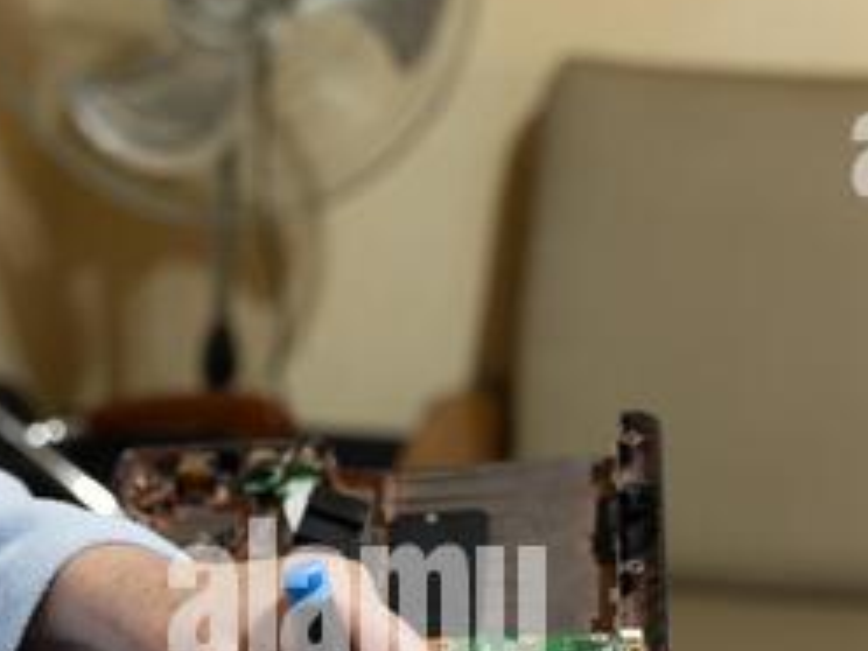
Along the viewing direction, how far away is the fan pole? I need it in feet.
Approximately 6.9 ft
Distance of the surface at (274, 141) from the lens? I need it in feet.
Approximately 6.8 ft
Report the point-to-point distance between the surface at (757, 152) and the fan pole at (225, 281). I need it in feet.
Approximately 1.3 ft
Estimate how far from the lens the surface at (799, 565) is. I need it in feet.
Approximately 6.4 ft
Which one's nearer, the surface at (239, 509) or the surface at (757, 152)?
The surface at (239, 509)
Estimate the real-world distance between the surface at (239, 509) and the surface at (799, 565). I need it in feet.
Approximately 2.4 ft
